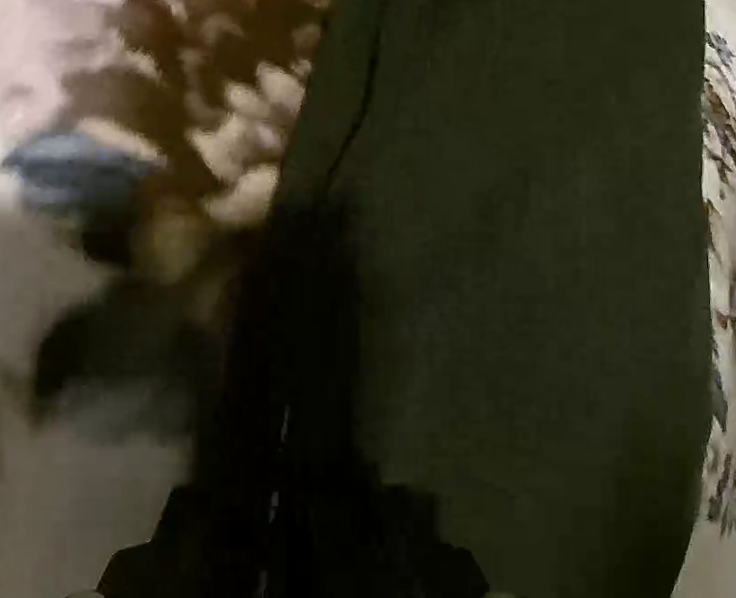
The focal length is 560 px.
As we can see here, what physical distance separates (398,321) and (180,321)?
5.9 cm

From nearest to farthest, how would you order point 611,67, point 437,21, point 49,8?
1. point 49,8
2. point 437,21
3. point 611,67

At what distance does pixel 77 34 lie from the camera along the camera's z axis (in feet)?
0.41

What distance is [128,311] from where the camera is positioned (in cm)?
12.1

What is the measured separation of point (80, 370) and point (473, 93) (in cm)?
15.0

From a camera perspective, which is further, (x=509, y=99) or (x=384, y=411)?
(x=509, y=99)

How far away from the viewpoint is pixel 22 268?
0.11 m

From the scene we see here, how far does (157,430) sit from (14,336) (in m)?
0.04

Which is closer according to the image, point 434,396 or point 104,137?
point 104,137

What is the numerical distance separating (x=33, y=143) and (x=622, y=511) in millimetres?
234

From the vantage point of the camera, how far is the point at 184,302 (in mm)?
129

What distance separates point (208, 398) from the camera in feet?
0.42

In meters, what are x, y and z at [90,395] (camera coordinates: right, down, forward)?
(-0.063, 0.021, 0.113)

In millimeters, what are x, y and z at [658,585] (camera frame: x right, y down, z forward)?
(136, 123, 200)

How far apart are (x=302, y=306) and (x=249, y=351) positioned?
1.8 cm

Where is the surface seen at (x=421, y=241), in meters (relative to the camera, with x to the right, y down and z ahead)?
(0.016, -0.017, 0.160)

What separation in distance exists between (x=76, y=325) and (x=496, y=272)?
12.3cm

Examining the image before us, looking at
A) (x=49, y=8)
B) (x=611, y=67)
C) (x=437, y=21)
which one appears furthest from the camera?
(x=611, y=67)

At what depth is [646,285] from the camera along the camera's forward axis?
0.704 feet

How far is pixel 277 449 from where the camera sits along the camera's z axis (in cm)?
13.0

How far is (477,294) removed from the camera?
0.550ft

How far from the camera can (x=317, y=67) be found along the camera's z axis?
16.1 cm

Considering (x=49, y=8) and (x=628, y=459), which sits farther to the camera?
(x=628, y=459)
